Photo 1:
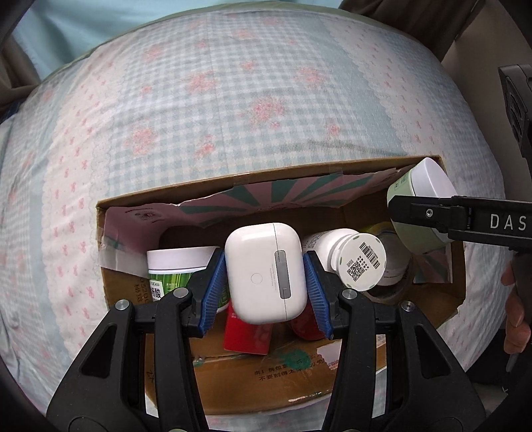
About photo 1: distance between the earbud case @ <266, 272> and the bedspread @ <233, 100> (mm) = 232
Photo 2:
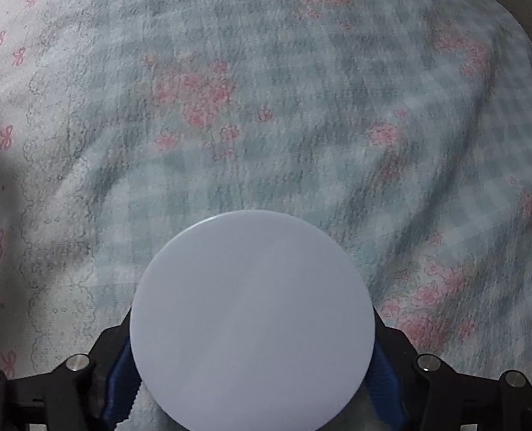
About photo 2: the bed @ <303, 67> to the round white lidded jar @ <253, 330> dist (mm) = 124
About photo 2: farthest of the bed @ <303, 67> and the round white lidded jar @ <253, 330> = bed
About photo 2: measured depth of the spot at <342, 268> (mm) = 85
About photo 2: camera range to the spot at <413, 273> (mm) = 123
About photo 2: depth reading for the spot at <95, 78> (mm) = 141
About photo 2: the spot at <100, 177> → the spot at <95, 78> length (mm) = 57
